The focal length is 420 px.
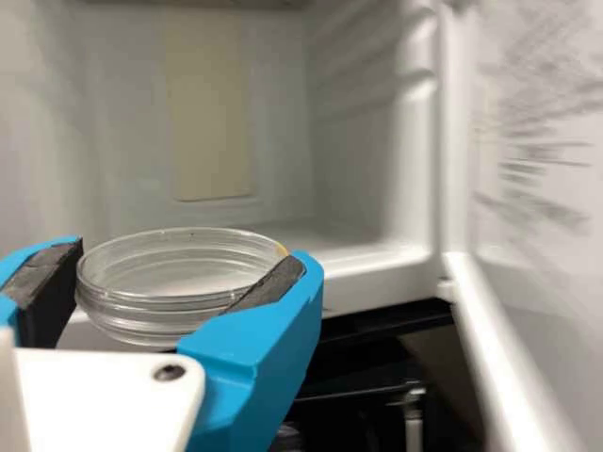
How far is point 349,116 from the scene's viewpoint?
1.496 ft

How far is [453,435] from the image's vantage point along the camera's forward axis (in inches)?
13.99

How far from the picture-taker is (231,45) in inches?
20.73

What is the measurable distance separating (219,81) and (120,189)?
18.3 centimetres

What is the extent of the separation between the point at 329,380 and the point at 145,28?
450mm

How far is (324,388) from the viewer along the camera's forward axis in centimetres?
29.5

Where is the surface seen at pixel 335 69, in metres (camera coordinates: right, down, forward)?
(0.039, -0.174, 0.475)

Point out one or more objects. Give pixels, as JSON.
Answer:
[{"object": "dish", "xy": [175, 298]}]

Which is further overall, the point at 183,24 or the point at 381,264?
the point at 183,24

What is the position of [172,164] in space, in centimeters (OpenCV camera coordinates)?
(-16.2, -7.7, 53.6)

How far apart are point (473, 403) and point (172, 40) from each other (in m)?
0.501

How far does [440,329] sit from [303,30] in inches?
15.78

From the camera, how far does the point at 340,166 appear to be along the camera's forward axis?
1.602 ft

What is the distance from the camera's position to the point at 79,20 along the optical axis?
1.588ft

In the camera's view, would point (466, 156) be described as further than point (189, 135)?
No

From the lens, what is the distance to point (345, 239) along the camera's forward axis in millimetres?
418

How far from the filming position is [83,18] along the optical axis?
1.597ft
